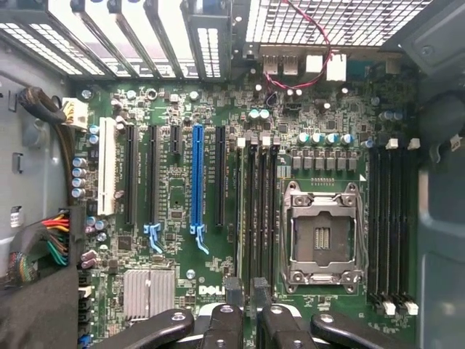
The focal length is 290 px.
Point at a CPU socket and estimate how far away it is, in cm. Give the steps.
Position in the image: (321, 235)
Opposite edges: (320, 193), (320, 284)
Apparent span = 284 − 193 = 91 px
Physical span ≈ 8.4 cm
Depth = focal length × physical span ÷ apparent span = 290 × 8.4 ÷ 91 = 26.8 cm
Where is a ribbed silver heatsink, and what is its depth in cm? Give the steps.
Position in the image: (148, 292)
Opposite edges: (123, 294), (174, 294)
Apparent span = 174 − 123 = 51 px
Physical span ≈ 4.4 cm
Depth = focal length × physical span ÷ apparent span = 290 × 4.4 ÷ 51 = 25.0 cm
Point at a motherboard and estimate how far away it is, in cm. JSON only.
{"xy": [174, 197], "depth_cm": 26.6}
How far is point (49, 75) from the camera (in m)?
0.24
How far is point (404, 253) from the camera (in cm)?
26.5
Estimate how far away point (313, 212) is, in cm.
25.9
